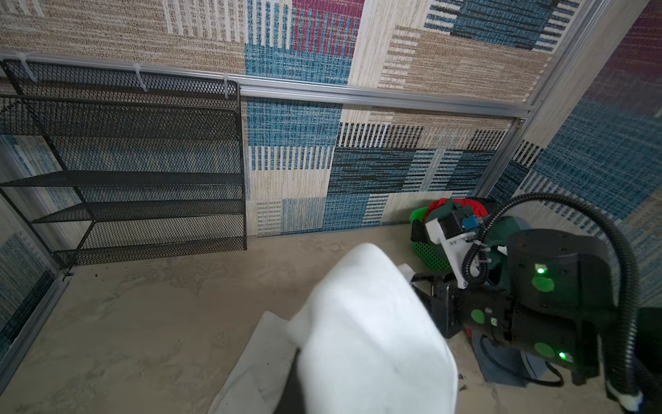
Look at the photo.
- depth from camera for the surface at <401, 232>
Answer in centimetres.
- Estimated at 75.8 centimetres.
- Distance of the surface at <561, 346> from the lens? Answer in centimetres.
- The camera is 21.6 centimetres from the surface at <561, 346>.
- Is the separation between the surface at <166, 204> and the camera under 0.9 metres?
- Yes.
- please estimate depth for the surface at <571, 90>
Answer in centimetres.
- Maybe 58.4 centimetres.
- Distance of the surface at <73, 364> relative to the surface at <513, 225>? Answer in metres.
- I'd say 0.936 metres.
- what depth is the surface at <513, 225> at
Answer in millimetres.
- The surface at <513, 225> sits about 576 millimetres away.
